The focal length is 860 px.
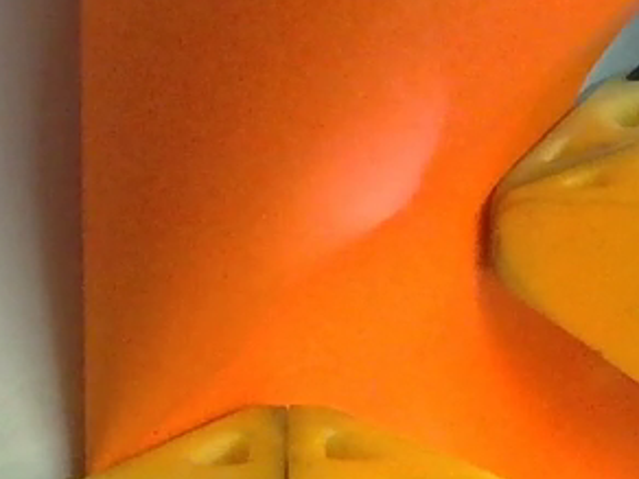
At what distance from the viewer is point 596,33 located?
143 mm

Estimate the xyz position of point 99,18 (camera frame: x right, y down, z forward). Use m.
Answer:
(-0.018, -0.018, 0.067)

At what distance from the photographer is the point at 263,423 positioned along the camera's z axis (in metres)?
0.088

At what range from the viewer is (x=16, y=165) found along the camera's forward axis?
2.61 inches

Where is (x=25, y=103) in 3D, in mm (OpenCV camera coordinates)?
(-23, -11, 66)

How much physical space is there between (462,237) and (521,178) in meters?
0.012

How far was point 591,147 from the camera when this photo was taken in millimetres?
127

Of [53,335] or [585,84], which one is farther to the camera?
[585,84]

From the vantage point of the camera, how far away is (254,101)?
81mm

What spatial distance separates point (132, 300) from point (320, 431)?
0.92 inches

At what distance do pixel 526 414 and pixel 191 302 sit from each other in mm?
85

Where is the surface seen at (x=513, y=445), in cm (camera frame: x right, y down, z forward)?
(3.1, 3.3, 14.7)

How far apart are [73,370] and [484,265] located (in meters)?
0.073

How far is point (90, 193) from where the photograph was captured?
0.072 meters

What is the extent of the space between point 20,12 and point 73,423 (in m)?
0.037

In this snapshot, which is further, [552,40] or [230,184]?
[552,40]

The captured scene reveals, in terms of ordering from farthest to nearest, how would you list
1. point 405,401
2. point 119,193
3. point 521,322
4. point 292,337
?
point 521,322 > point 405,401 > point 292,337 > point 119,193

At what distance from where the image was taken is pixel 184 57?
0.240ft

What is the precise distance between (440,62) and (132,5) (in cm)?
4.8

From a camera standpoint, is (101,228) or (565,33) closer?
(101,228)

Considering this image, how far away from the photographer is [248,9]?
0.077 m

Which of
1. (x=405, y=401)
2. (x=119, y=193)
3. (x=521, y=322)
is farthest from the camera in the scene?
(x=521, y=322)

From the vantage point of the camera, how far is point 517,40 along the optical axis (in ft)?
0.393
